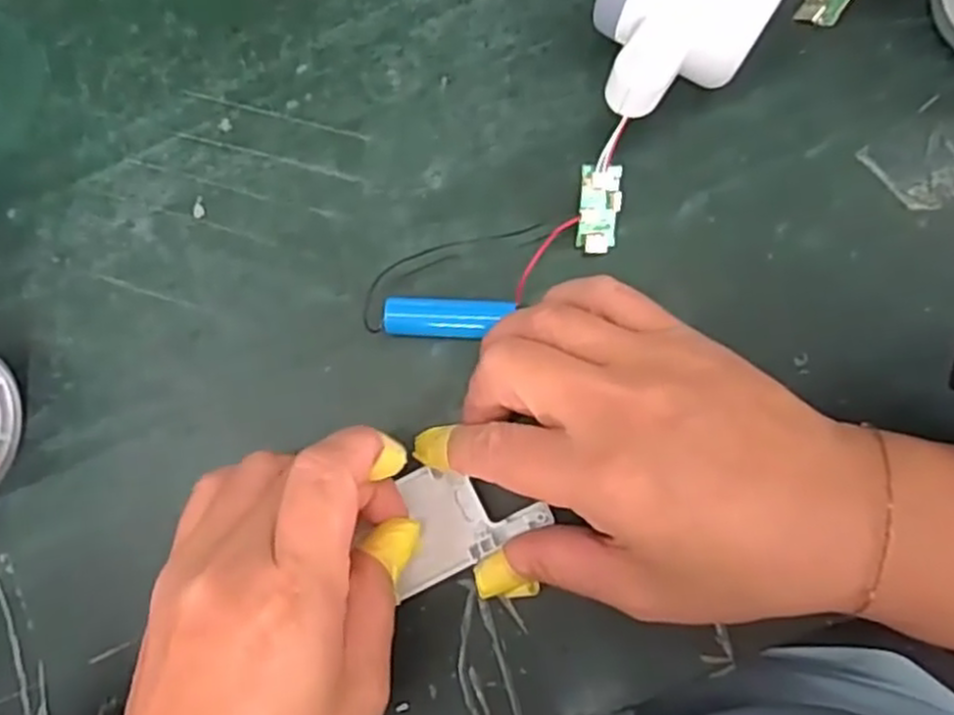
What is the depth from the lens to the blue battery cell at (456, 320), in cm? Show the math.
Opposite edges: (382, 306), (512, 312)
Actual size parallel to the image plane ≈ 4.9 cm
Size in the image = √((512 − 382)² + (312 − 306)²) = 130 px
Focal length ≈ 760 px
Depth = focal length × actual size / size in the image = 760 × 4.9 / 130 = 28.6 cm
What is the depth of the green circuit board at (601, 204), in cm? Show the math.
Opposite edges: (605, 166), (596, 255)
Actual size parallel to the image plane ≈ 3.3 cm
Size in the image = √((605 − 596)² + (255 − 166)²) = 89 px
Depth = focal length × actual size / size in the image = 760 × 3.3 / 89 = 28.2 cm
